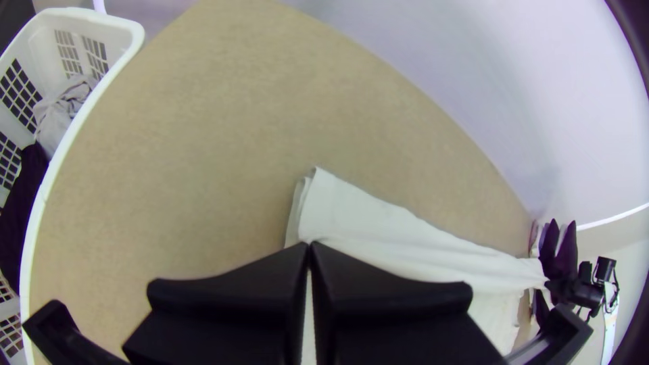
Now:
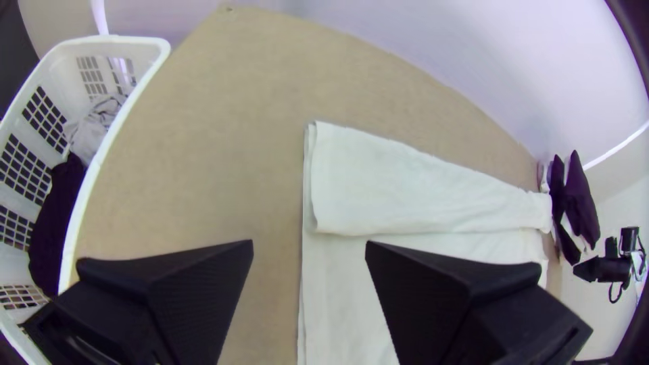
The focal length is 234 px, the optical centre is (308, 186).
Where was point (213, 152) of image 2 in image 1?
[169, 214]
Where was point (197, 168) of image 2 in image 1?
[149, 234]
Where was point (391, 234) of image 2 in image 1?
hidden
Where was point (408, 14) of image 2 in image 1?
[445, 41]
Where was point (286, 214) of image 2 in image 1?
hidden
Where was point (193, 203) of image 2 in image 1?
[144, 278]
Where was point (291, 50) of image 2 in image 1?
[296, 64]
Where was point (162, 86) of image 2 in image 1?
[119, 99]
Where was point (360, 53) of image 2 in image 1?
[381, 79]
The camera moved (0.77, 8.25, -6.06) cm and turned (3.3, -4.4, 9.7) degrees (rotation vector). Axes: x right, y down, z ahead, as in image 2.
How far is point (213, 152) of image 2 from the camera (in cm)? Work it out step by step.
Same point in image 1: (169, 214)
Lens distortion: too large to triangulate
Depth ≈ 22.2 cm
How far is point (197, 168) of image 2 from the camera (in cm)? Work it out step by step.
Same point in image 1: (149, 234)
Lens distortion: too large to triangulate
Depth ≈ 21.2 cm
